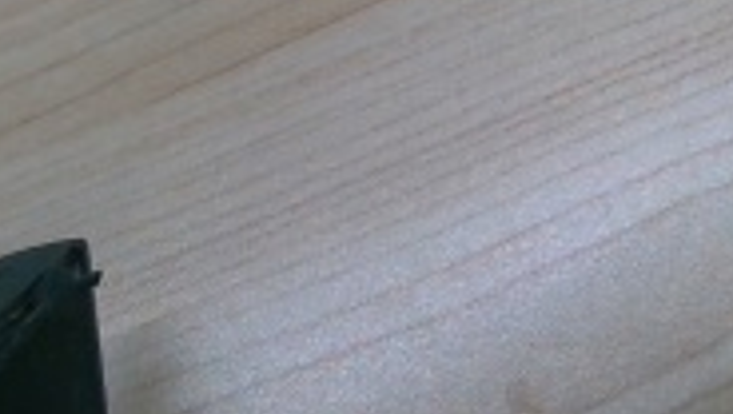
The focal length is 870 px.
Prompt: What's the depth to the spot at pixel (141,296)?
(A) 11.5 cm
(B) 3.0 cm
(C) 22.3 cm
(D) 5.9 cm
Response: (A) 11.5 cm

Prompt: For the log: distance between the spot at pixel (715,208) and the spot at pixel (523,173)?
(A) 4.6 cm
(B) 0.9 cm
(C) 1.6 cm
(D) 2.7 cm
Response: (D) 2.7 cm

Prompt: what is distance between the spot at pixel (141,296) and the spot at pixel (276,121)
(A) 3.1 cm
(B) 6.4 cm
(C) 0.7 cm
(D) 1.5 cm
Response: (A) 3.1 cm

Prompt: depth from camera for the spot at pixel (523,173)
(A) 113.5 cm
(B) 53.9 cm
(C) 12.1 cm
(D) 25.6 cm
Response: (C) 12.1 cm

